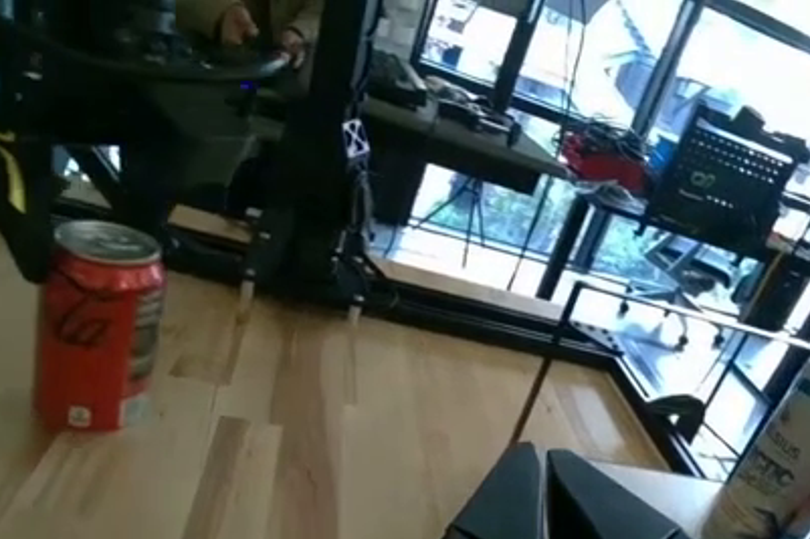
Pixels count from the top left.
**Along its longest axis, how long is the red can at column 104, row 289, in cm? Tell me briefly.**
Along its longest axis, the red can at column 104, row 289 measures 12.9 cm.

